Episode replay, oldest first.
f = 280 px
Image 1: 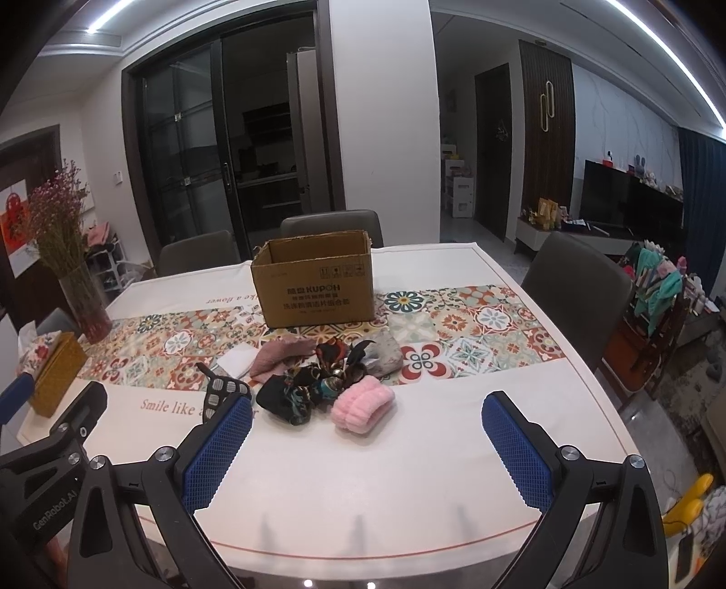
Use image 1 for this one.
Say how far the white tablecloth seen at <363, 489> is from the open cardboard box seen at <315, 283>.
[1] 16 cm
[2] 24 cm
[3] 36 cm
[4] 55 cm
3
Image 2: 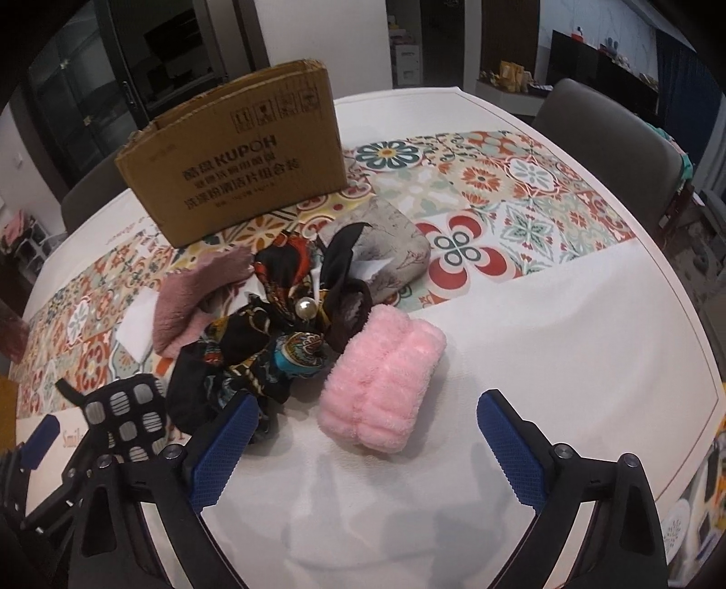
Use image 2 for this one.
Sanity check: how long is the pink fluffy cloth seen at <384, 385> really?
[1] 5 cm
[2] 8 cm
2
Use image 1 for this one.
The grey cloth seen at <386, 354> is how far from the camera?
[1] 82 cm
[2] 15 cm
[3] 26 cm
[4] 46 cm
4
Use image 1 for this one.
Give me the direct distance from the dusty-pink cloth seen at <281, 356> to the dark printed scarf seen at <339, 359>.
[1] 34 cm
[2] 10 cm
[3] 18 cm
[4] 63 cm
2
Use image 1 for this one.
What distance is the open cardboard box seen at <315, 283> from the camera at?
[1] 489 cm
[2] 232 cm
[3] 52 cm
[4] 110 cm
3
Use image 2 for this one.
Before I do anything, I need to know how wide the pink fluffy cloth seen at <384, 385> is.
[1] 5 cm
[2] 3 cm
1
